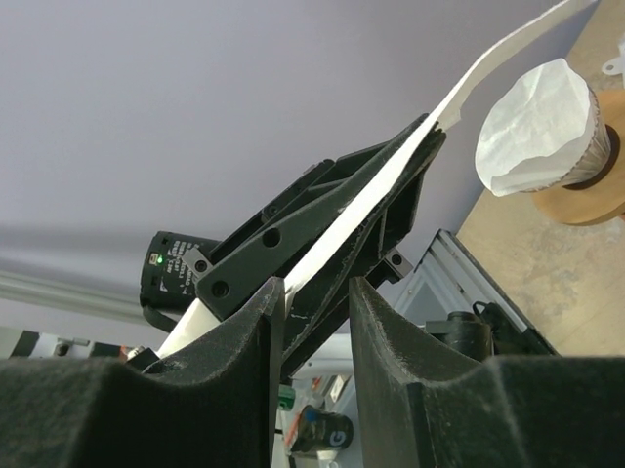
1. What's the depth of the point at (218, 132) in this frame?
The camera is 607 millimetres from the point at (218, 132).
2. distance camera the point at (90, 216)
Its depth is about 645 millimetres.
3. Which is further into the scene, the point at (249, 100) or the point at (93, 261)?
I think the point at (93, 261).
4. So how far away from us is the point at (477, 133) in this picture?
The point at (477, 133) sits about 672 millimetres away.
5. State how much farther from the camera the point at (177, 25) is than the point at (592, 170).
By about 197 millimetres.
